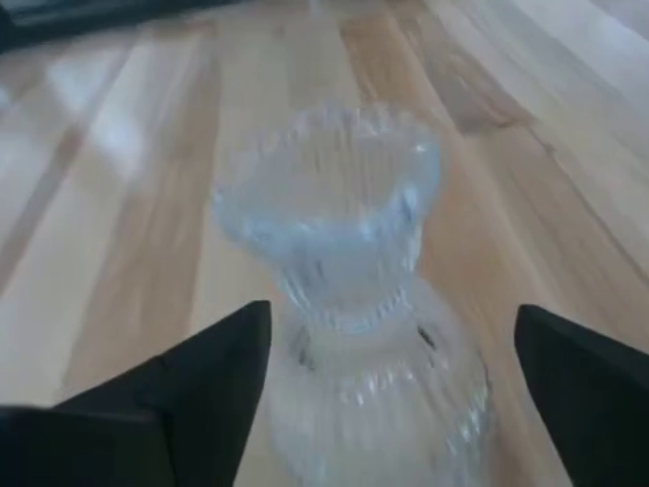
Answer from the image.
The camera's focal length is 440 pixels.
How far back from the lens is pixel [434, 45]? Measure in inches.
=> about 12 in
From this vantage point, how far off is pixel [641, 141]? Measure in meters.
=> about 0.19 m
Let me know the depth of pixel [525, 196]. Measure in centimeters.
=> about 18 cm
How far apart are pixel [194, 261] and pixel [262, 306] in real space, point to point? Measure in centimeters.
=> about 10 cm
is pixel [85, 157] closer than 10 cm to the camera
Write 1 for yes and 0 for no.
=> 0
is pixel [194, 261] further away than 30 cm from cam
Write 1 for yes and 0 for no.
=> 0
